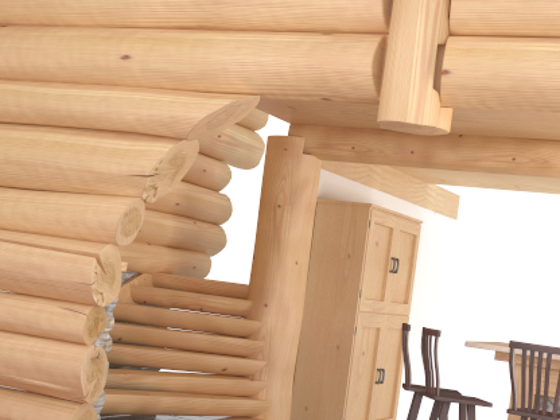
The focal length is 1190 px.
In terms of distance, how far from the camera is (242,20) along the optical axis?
8.23 metres

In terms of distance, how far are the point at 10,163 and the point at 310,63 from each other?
2474mm

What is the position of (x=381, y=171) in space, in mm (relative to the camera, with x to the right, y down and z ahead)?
(1170, -441, 14109)

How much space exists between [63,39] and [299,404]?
5023 mm

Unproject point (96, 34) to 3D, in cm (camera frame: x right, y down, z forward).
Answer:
(-133, -127, 863)

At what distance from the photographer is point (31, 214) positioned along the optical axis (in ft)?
28.7

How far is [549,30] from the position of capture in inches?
294

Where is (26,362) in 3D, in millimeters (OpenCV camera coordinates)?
(-1830, 1103, 8469)

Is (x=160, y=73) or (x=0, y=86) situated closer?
(x=160, y=73)

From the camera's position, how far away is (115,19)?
8.65 meters

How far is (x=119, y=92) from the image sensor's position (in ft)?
27.9

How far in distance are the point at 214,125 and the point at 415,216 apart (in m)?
7.55

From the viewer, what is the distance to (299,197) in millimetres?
11498

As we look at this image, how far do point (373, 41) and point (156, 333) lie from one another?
13.8 ft

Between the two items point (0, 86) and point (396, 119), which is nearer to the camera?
point (396, 119)

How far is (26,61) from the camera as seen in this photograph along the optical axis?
28.9 feet

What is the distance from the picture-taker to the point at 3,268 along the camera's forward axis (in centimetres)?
861

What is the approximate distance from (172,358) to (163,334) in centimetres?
31

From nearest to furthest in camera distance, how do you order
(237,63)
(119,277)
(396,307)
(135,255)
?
1. (237,63)
2. (119,277)
3. (135,255)
4. (396,307)

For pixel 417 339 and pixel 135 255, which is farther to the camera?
pixel 417 339

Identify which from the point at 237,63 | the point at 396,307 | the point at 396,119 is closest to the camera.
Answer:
the point at 396,119

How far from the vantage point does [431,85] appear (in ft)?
24.9

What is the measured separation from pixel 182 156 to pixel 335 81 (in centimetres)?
135
